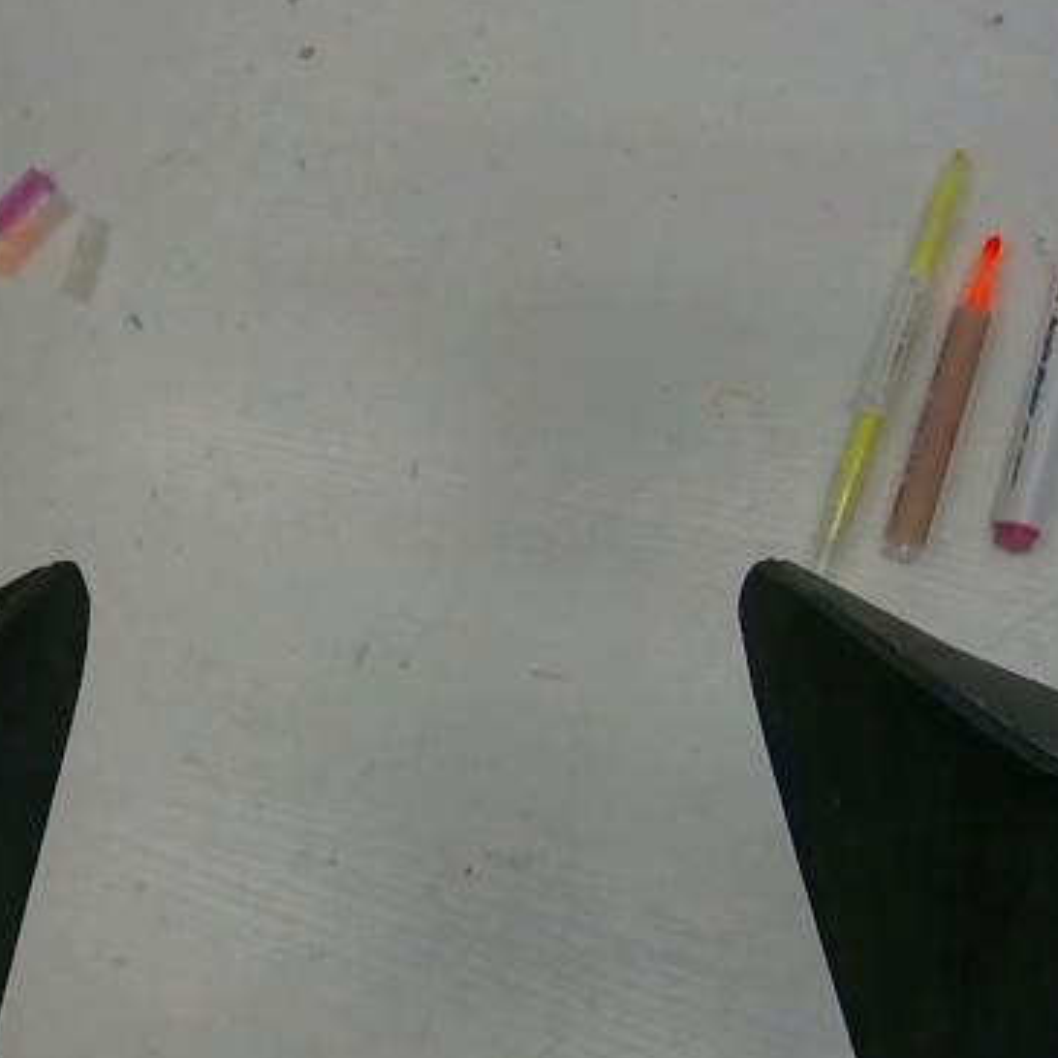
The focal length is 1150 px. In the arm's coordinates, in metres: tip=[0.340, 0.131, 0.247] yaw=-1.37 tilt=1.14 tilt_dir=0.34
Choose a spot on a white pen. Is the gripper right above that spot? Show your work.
White pen: at (1047, 402)
Spot straight below the gripper: (632, 625)
Error right in the image: about 0.127 m
Error up in the image: about 0.062 m
Image right, in the arm's axes = (cos(yaw), sin(yaw)) = (cos(-1.37), sin(-1.37)) = (0.199, -0.980)
Image up, in the arm's axes = (-sin(yaw), cos(yaw)) = (0.980, 0.199)
Move = error right * image right + error up * image up = 0.127 * (0.199, -0.980) + 0.062 * (0.980, 0.199) = (0.086, -0.112) m
Goal = tip + move = (0.340, 0.131) + (0.086, -0.112) = (0.426, 0.019) m
Length of the move = sqrt(0.086^2 + (-0.112)^2) = 0.141 m
Lined up (within 0.02 m)? 0.141 >= 0.02, so no
